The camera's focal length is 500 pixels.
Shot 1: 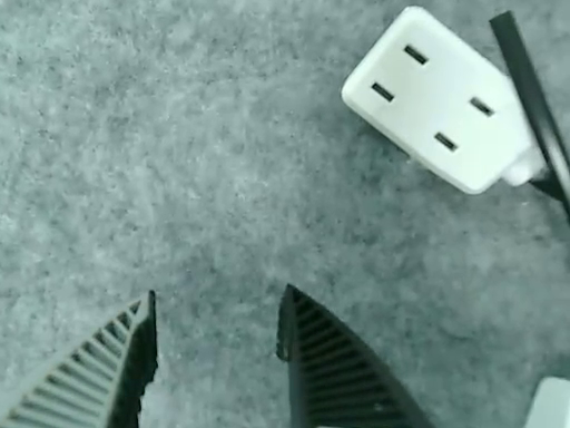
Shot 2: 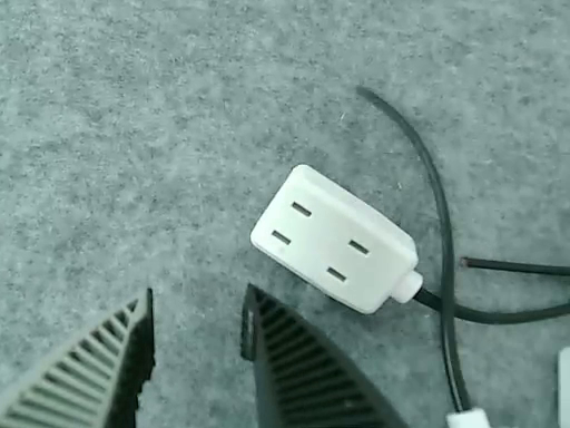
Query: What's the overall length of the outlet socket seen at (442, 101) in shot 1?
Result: approximately 0.058 metres
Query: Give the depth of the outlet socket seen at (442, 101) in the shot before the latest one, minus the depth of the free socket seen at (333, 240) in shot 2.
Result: -0.033 metres
